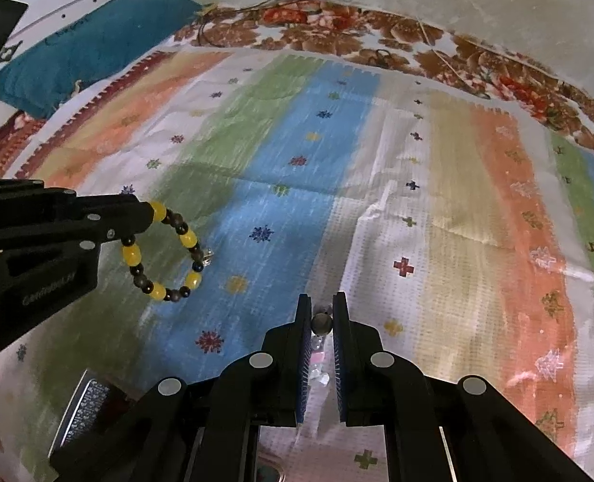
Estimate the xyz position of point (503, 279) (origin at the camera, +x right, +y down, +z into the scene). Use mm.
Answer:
(212, 41, 250)

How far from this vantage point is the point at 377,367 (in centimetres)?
7.5

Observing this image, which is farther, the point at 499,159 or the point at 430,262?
the point at 499,159

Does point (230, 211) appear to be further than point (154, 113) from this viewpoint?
No

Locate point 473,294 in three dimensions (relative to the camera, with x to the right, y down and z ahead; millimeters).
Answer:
(167, 52, 242)

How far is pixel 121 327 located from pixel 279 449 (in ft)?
0.550

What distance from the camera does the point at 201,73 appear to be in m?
0.507

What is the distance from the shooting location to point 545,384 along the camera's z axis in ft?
0.603

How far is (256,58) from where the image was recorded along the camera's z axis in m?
0.543

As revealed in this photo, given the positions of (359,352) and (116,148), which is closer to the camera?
(359,352)

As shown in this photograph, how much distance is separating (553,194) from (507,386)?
1.132 feet

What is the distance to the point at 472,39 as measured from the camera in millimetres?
566

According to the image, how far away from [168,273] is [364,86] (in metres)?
0.446

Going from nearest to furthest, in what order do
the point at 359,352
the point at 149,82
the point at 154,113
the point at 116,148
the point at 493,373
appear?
the point at 359,352 → the point at 493,373 → the point at 116,148 → the point at 154,113 → the point at 149,82

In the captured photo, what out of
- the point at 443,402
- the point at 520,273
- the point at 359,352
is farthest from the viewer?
the point at 520,273

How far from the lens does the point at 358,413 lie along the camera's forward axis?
0.219 feet

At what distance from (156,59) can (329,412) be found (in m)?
0.811

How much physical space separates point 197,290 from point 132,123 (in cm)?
34.1

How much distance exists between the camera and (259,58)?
547 mm

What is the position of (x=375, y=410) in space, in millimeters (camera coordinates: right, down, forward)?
(20, 45, 66)

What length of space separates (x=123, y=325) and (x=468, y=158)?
1.537ft

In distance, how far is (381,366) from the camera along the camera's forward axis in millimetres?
75

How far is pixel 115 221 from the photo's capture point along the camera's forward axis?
5.04 inches
